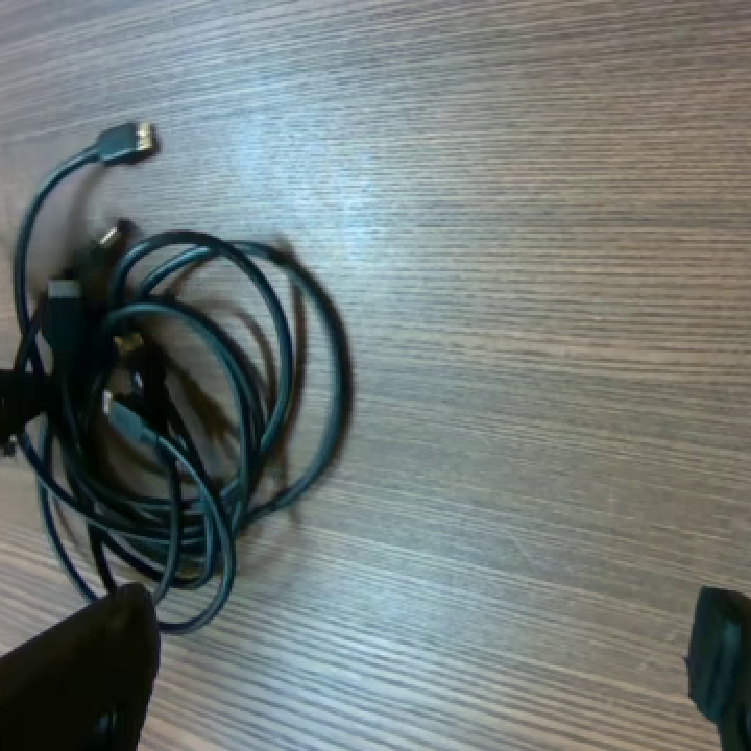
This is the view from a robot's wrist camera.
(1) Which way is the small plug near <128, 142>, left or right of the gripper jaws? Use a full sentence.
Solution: Relative to the gripper, the small plug near <128, 142> is on the left.
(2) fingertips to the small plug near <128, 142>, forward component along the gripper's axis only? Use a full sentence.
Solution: The forward distance from the fingertips along the gripper's pointing direction to the small plug near <128, 142> is 10.0 in.
